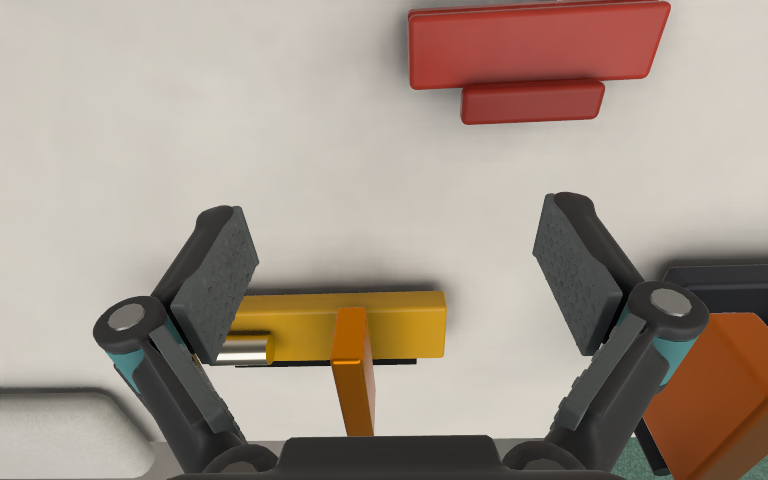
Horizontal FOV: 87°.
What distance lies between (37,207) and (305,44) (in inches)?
7.90

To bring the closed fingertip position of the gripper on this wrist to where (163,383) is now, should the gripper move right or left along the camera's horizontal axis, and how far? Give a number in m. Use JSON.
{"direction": "left", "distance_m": 0.049}

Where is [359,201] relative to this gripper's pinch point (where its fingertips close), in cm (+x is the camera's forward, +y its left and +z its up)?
(10.6, 1.8, 1.9)

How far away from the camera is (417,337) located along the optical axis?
27.9 centimetres

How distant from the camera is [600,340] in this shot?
0.102 metres

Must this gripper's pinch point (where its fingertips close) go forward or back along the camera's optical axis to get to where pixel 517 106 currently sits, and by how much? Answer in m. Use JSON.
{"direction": "forward", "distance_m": 0.037}

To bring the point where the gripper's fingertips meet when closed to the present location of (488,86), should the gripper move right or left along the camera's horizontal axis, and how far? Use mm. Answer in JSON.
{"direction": "right", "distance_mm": 42}

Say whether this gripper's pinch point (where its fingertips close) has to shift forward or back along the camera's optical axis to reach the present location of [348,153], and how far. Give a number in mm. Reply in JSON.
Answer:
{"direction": "forward", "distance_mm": 87}

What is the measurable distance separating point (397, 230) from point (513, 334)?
0.453ft

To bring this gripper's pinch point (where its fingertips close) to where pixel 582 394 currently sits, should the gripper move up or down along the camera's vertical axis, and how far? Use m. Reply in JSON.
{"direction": "down", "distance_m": 0.032}

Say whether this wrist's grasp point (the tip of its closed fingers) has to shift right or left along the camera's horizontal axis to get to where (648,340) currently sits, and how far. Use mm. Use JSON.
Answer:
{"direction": "right", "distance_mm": 51}

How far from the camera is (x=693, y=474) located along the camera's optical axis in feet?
0.750

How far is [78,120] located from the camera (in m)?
0.214

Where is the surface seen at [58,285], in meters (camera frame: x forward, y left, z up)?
(0.291, 0.236, -0.033)

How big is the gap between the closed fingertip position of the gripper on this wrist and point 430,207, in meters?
0.112

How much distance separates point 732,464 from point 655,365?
8.12 inches

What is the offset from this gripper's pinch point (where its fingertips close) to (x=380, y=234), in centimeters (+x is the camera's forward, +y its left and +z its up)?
(12.2, 0.5, -0.1)

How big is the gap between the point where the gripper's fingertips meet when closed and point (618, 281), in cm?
6.8

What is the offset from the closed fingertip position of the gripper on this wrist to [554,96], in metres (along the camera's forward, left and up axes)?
(0.034, -0.069, 0.057)

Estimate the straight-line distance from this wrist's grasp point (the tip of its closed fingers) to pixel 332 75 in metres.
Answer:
0.102
